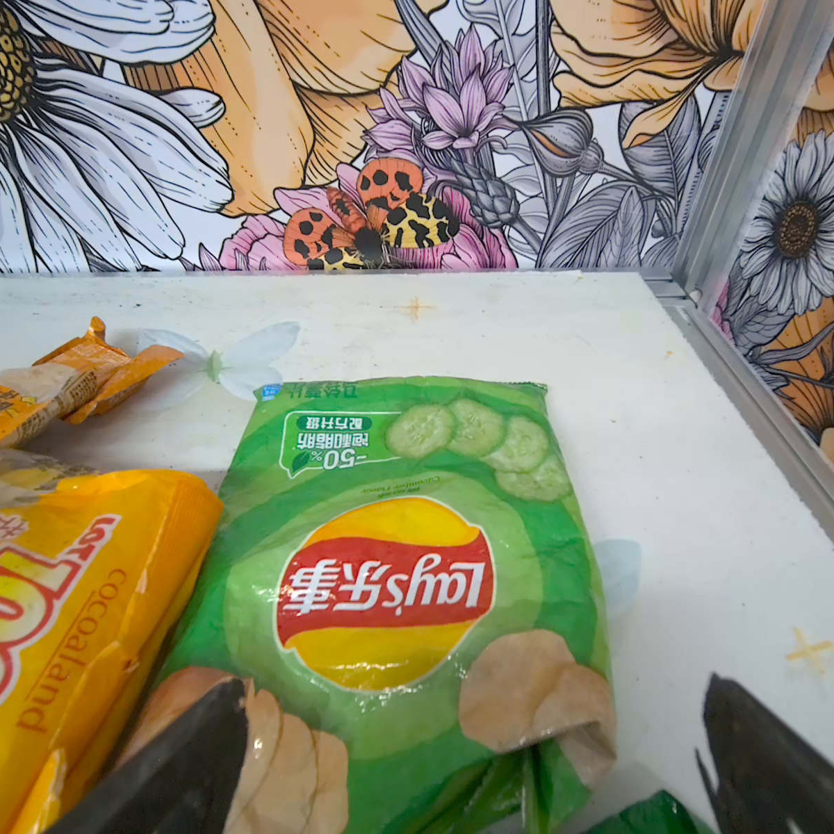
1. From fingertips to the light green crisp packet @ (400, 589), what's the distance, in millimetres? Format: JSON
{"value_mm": 87}
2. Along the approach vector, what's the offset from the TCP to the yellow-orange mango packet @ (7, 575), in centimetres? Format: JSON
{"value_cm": 4.5}
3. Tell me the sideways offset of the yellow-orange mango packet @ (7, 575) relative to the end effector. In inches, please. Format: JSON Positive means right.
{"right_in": -5.3}
